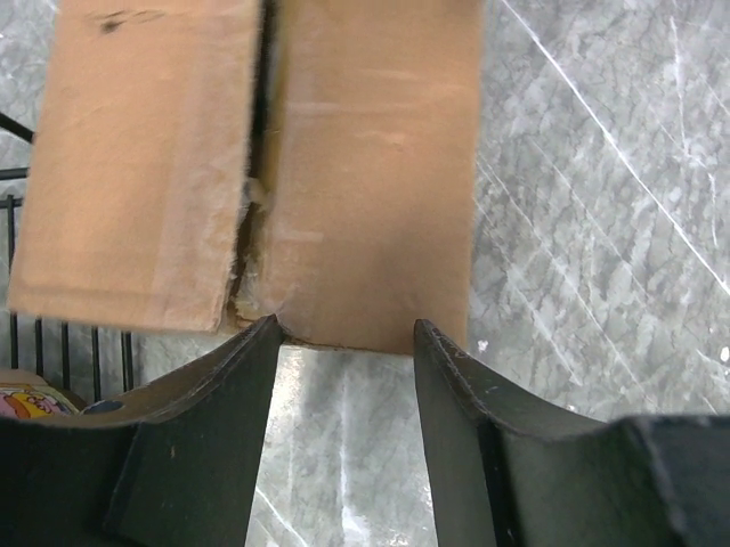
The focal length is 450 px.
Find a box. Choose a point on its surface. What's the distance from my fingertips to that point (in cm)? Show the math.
Where the fingertips would meet: at (345, 329), depth: about 14.9 cm
Box: at (354, 247), depth: about 15.9 cm
Ahead = object depth - fingertip depth = 15.9 - 14.9 = 1.0 cm
Right of the fingertips: about 0.3 cm
Down from the fingertips: about -2.8 cm
Total distance = sqrt(ahead^2 + right^2 + down^2) = sqrt(1.0^2 + 0.3^2 + (-2.8)^2) = 3.0 cm
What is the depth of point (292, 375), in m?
0.252
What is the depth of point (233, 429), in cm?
9.9
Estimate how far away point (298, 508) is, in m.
0.242
